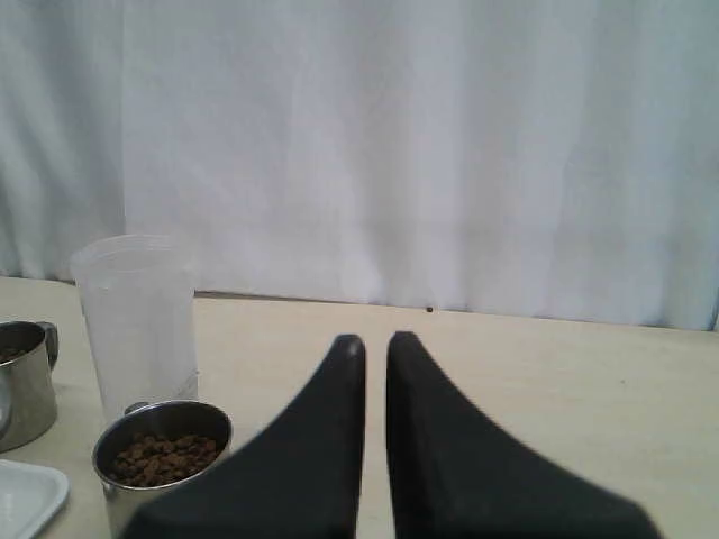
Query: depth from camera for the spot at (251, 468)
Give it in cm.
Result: About 6.4 centimeters
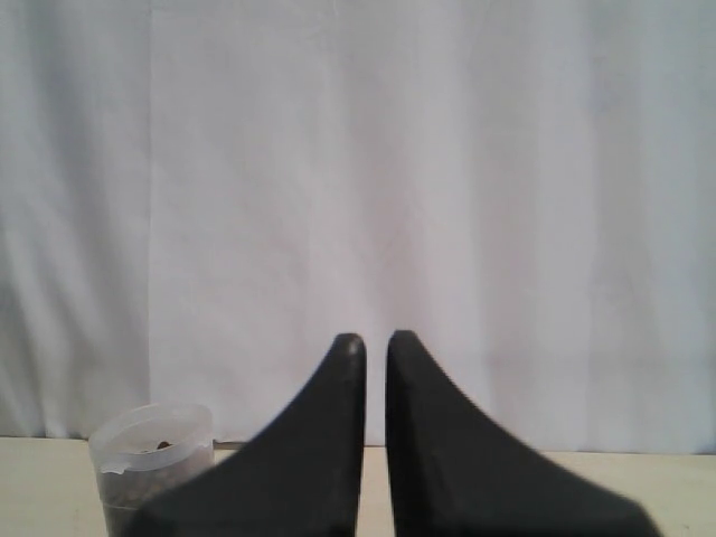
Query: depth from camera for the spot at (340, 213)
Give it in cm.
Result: About 65.3 centimeters
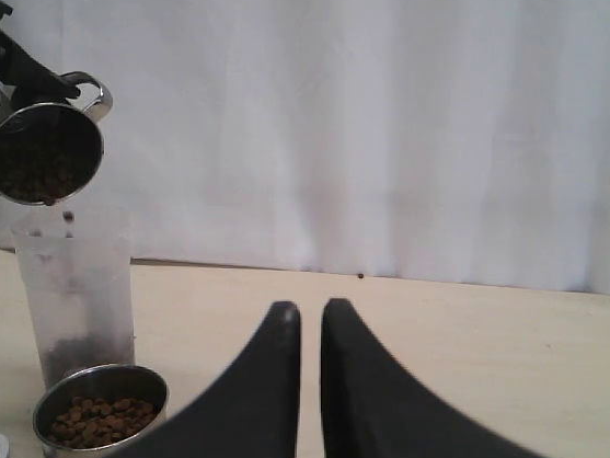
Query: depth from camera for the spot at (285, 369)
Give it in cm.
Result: About 8.5 centimeters
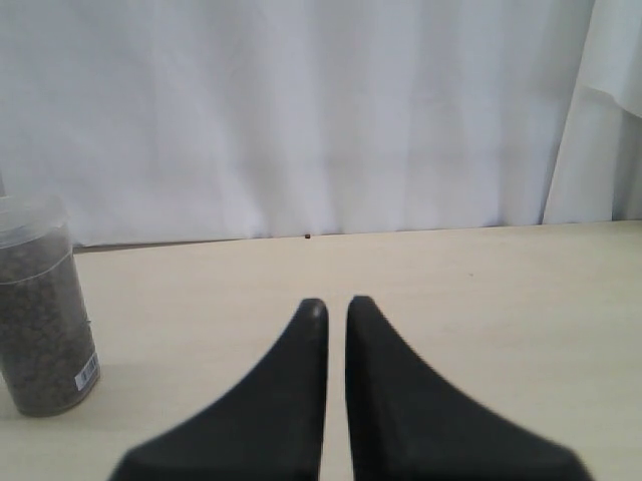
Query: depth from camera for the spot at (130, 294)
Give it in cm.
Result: About 59.3 centimeters
